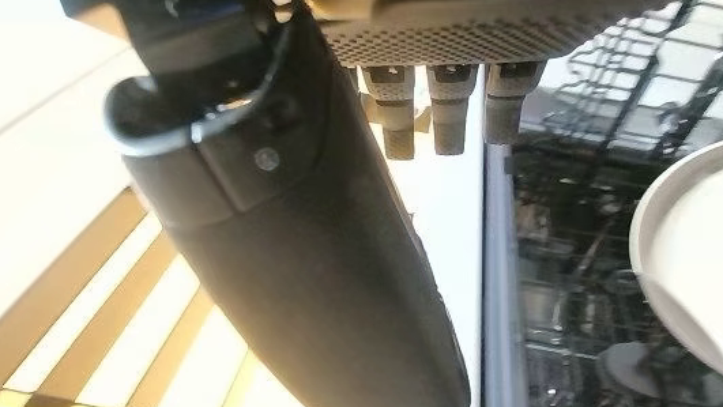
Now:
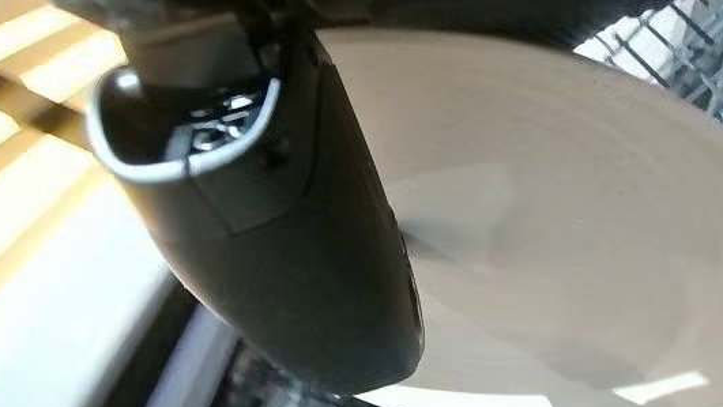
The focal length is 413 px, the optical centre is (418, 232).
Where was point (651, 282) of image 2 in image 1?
out of view
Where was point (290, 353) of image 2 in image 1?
on the gripper
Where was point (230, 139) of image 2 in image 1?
moved
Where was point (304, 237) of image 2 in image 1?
on the gripper
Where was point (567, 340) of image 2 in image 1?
out of view
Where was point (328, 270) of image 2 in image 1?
on the gripper
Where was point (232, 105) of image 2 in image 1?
moved
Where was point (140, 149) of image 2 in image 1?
on the gripper
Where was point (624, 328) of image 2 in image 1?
out of view
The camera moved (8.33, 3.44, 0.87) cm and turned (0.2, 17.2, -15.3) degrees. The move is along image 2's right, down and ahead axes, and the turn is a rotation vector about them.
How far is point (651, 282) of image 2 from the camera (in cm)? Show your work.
In image 1: out of view, so can't triangulate
Estimated depth: about 13.9 cm
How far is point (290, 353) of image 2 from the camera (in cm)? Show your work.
In image 1: it moves with the camera, so can't triangulate
Estimated depth: about 8.2 cm
